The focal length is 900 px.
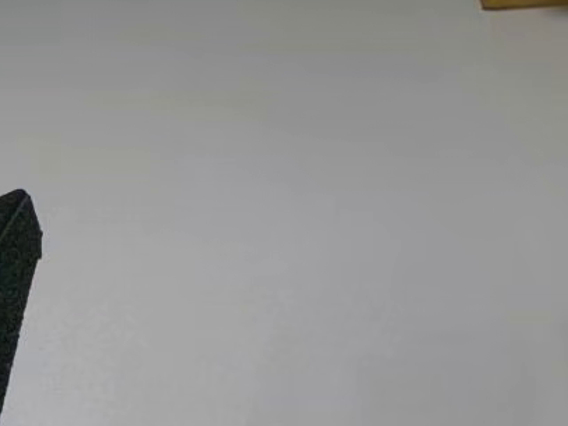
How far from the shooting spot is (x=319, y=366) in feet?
0.96

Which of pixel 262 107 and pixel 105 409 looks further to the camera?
pixel 262 107

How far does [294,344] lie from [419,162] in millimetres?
102

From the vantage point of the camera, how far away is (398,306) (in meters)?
0.31

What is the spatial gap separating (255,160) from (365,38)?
0.316 ft

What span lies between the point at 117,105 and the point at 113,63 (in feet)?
0.11

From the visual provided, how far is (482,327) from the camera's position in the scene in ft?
0.98

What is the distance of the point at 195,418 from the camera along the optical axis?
283 millimetres

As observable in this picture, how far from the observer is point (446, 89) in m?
0.39

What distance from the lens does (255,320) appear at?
31.0 centimetres

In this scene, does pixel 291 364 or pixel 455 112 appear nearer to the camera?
pixel 291 364

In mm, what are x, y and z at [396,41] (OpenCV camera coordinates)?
(53, -80, 424)

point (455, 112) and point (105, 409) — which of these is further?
point (455, 112)

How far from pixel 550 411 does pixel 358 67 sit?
19.3cm

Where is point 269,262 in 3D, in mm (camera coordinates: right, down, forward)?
(-5, 18, 329)

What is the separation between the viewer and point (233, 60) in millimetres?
423

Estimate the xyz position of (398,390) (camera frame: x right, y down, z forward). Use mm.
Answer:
(37, 57, 285)

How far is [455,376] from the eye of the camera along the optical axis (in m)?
0.29

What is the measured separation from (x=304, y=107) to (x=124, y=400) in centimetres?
15.8

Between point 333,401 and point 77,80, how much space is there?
21.5 cm

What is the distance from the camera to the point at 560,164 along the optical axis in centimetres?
35.4
